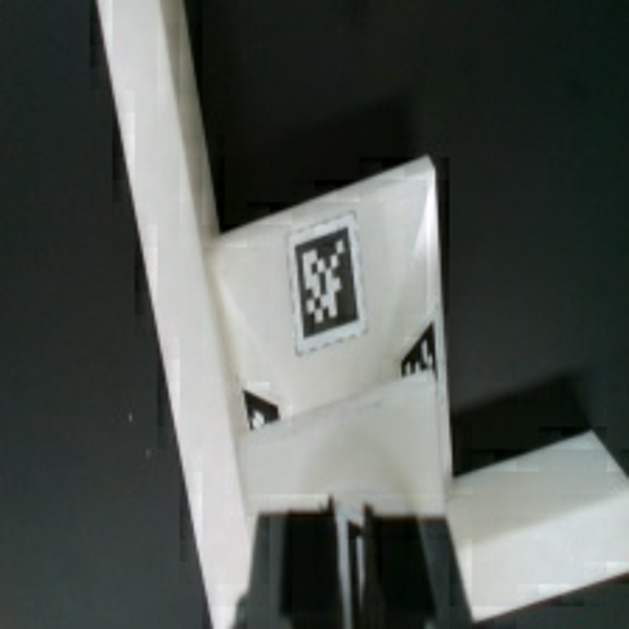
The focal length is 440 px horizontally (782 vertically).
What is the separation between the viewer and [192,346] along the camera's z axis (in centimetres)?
16.1

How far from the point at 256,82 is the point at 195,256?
0.048 metres

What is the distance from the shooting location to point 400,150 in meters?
0.179

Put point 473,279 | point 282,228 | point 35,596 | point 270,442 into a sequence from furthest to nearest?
point 35,596
point 473,279
point 282,228
point 270,442

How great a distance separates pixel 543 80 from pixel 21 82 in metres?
0.206

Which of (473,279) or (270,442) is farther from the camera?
(473,279)

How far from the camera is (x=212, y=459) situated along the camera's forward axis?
16.8 centimetres

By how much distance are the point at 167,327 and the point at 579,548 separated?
168 mm

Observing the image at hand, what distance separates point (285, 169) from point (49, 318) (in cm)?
10.8

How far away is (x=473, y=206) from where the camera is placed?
0.600 ft

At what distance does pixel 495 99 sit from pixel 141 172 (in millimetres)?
134

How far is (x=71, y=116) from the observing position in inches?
6.99

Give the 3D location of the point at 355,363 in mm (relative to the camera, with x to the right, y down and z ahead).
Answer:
(14, 12, 172)

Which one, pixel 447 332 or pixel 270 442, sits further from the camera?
pixel 447 332

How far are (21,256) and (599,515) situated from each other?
0.245 m

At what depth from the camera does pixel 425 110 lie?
0.580ft

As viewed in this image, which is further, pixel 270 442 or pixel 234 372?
pixel 234 372

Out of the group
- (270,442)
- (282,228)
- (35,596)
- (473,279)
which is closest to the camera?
(270,442)

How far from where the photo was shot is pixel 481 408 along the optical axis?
19.7cm

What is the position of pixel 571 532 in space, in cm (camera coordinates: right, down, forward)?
(10.1, 5.0, 17.8)

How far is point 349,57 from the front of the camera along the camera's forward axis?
0.174 m

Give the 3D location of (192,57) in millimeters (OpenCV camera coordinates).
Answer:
(-49, -55, 173)

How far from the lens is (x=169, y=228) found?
154mm
